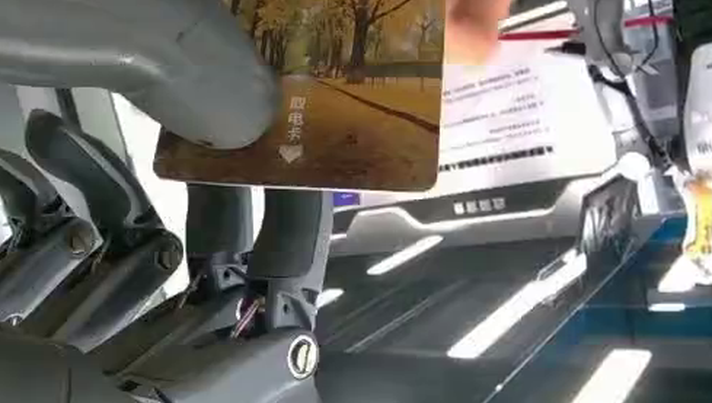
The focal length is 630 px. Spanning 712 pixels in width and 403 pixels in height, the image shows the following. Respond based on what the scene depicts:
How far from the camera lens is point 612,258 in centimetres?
453.7

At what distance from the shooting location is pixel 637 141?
1.850 meters

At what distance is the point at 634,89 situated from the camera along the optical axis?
183.5cm

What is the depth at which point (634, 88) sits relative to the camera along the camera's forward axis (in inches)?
72.27

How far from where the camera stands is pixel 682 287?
12.899 ft

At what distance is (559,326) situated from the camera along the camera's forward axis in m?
3.814

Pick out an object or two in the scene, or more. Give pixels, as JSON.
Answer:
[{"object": "card", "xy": [309, 31]}]
